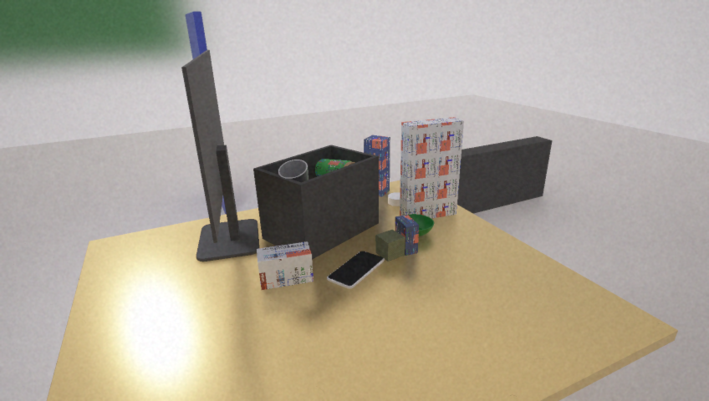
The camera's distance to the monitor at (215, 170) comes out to 1025 mm.
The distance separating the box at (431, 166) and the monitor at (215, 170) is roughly 618 mm.
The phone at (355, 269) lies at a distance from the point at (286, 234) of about 221 mm.
